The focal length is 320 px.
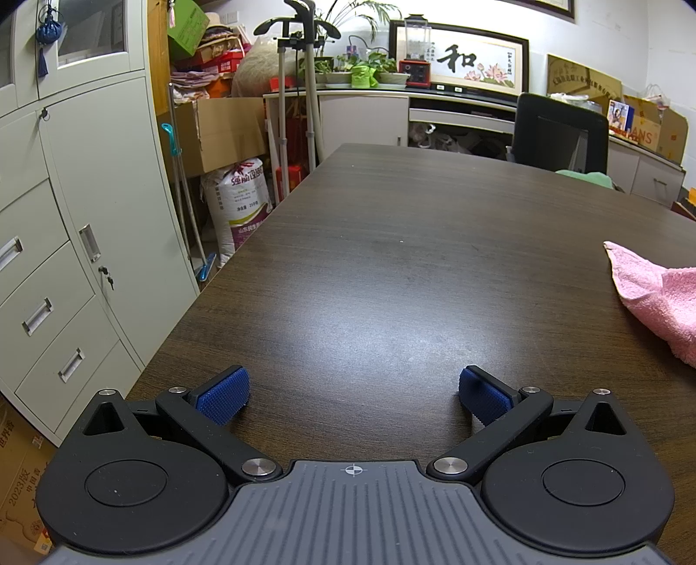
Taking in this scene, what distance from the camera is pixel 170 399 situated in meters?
0.08

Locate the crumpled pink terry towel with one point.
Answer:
(657, 300)

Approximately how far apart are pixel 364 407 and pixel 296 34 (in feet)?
4.43

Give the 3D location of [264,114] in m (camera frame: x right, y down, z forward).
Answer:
(-0.461, -0.910, 1.420)

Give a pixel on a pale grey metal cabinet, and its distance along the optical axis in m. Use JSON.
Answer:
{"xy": [87, 209], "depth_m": 0.603}

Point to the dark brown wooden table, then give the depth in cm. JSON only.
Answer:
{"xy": [392, 270], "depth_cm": 22.5}

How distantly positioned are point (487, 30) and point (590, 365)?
2.06 meters

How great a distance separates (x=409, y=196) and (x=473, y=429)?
26.4 cm

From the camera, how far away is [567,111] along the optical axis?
944mm

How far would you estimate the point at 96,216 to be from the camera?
25.06 inches

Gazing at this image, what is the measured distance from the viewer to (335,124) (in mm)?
1347

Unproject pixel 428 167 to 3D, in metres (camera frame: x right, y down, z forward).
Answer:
(0.101, -0.176, 0.422)

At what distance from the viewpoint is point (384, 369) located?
0.16m

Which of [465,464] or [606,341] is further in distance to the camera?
[606,341]

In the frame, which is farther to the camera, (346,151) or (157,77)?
(157,77)

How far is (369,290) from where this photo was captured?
20.6cm

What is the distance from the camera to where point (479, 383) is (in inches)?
4.72

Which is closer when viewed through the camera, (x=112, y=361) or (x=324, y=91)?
(x=112, y=361)

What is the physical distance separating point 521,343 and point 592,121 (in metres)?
1.36

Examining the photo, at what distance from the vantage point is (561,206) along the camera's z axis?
1.126 feet
